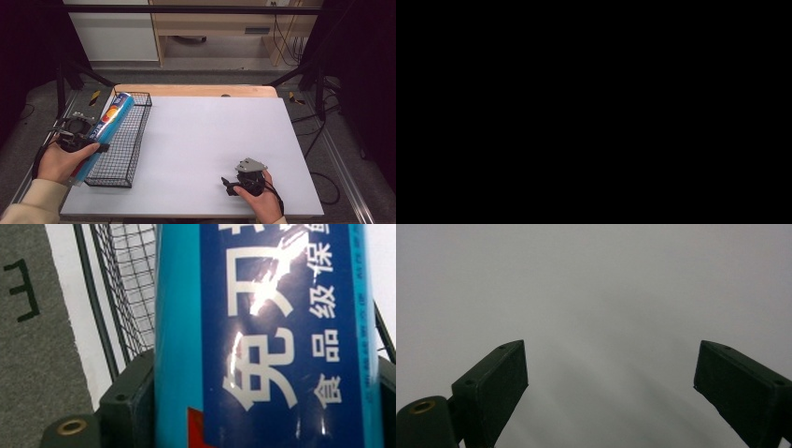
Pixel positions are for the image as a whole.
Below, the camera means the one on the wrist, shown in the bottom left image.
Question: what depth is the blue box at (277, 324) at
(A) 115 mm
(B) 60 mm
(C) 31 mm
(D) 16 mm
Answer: B

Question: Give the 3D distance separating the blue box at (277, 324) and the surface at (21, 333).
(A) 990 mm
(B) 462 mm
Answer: A

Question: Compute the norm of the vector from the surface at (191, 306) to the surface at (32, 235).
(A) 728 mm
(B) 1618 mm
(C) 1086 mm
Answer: C

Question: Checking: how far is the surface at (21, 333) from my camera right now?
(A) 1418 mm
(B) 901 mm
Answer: B

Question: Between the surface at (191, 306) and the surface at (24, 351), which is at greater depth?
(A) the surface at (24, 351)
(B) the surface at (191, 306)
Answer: A

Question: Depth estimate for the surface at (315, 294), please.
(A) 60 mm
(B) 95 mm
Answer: A

